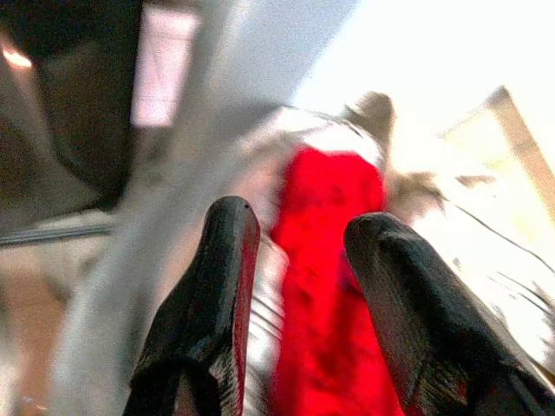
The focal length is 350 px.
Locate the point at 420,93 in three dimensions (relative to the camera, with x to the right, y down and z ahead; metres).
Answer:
(0.128, -0.098, 0.312)

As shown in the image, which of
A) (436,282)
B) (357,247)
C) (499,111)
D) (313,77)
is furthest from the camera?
(499,111)

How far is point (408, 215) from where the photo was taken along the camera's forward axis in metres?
0.235

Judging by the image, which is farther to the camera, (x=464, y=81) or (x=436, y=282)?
(x=464, y=81)

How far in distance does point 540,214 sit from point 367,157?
200 millimetres

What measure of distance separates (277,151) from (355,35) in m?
0.090

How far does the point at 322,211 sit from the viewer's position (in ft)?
0.729

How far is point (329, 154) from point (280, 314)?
11.4cm

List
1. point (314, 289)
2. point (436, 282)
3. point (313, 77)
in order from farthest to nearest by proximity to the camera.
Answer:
point (313, 77) > point (314, 289) > point (436, 282)

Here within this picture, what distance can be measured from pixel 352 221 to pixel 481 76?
0.932 feet

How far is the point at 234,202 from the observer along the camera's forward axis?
0.318ft

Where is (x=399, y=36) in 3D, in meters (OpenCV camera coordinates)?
(0.082, -0.111, 0.232)

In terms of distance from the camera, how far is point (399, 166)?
11.11 inches

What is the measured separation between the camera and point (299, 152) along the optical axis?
238 millimetres

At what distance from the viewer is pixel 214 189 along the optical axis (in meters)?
0.206

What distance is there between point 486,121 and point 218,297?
398mm

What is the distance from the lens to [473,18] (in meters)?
0.230

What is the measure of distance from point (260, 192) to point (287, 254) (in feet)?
0.135

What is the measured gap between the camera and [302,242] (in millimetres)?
208

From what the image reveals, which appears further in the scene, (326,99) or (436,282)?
(326,99)

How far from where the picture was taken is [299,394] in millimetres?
172

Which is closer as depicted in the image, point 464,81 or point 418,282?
point 418,282

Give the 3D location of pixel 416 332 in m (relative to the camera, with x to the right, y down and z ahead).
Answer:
(0.025, 0.023, 0.063)
